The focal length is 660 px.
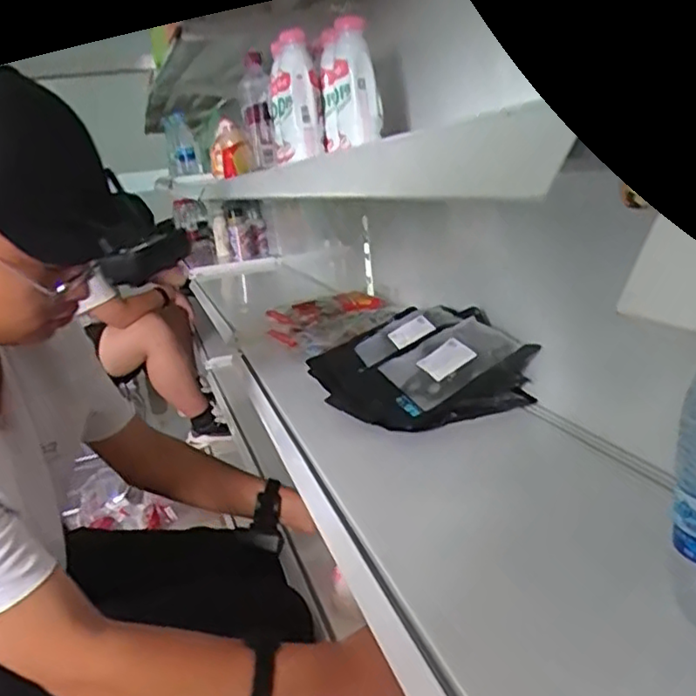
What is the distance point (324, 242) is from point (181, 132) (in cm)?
64.3

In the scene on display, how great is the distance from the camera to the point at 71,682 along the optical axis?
1.952 feet

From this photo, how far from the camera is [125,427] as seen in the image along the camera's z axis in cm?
92.7

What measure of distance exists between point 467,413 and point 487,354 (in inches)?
3.08

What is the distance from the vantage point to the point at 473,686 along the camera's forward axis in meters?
0.65

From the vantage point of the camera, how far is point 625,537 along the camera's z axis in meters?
0.67

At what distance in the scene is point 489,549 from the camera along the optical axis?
2.149 ft

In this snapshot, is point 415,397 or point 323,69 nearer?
point 415,397

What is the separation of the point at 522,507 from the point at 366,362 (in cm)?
32.6

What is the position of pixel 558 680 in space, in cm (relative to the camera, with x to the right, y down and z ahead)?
(21.0, 33.1, 65.4)

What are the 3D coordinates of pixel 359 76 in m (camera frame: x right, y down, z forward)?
(0.016, -0.368, 0.891)

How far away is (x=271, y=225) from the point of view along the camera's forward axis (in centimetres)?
225.0

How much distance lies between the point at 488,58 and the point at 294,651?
946mm

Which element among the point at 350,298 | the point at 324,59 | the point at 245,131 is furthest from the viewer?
the point at 350,298

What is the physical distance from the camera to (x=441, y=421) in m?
0.78

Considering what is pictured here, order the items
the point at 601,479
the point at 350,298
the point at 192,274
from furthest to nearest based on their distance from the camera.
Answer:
the point at 192,274
the point at 350,298
the point at 601,479

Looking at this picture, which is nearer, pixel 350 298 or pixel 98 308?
pixel 350 298

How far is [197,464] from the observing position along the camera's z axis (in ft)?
3.12

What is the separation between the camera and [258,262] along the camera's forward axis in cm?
224.3

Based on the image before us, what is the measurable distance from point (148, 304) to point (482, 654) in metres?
1.85

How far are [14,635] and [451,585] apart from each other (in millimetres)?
398

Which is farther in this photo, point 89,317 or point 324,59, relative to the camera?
point 89,317

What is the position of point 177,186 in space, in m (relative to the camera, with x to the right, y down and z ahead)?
(-0.539, -0.511, 2.078)
